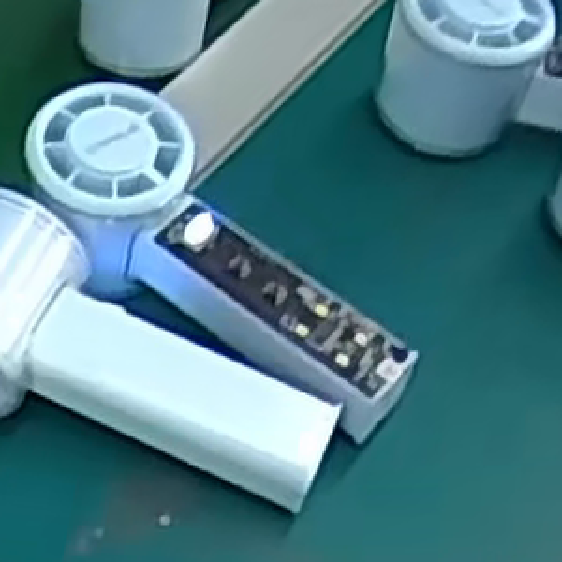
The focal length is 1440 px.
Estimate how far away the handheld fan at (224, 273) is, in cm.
50.1
